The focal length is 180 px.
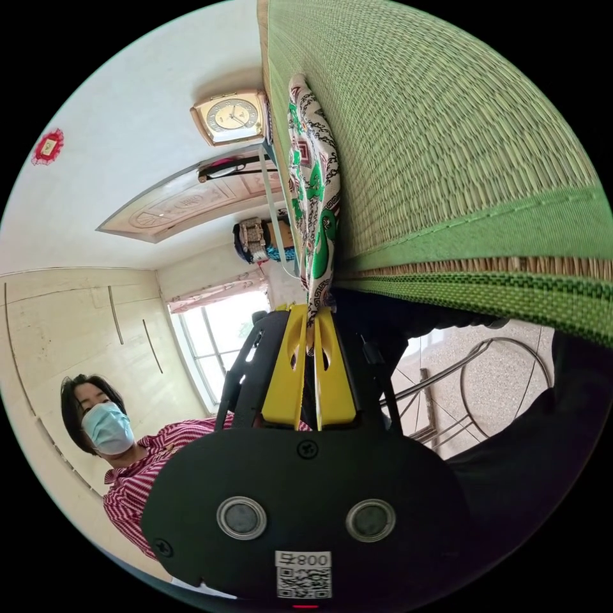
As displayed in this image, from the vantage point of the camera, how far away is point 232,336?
111.30 inches

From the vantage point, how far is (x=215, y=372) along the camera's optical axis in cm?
299.5

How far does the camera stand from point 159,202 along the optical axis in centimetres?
96.2

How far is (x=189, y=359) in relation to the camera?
2.81m

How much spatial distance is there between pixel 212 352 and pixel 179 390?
0.91 meters

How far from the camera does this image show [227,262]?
243.4 centimetres

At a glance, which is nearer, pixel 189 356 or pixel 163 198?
pixel 163 198

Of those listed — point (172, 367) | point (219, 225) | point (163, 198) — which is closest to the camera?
point (163, 198)

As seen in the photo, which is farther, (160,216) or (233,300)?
(233,300)

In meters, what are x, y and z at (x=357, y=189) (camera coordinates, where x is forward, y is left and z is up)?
(0.111, -0.040, 0.093)

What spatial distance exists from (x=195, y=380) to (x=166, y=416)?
93.0cm

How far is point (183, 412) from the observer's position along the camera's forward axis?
234.7cm

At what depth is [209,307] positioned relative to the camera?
2.72m

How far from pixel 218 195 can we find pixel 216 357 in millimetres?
2605

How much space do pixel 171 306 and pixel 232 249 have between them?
4.541 feet

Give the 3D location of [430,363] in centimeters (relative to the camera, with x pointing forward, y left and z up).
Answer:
(76.1, -64.6, -24.9)

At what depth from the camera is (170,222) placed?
1.40 metres

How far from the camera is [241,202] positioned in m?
1.54

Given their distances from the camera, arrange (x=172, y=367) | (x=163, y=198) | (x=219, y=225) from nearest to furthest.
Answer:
(x=163, y=198), (x=219, y=225), (x=172, y=367)

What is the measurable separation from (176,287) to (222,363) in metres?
1.52

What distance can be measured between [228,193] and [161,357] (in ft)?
8.22

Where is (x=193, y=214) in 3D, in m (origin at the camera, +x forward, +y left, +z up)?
(1.444, 1.118, 1.012)
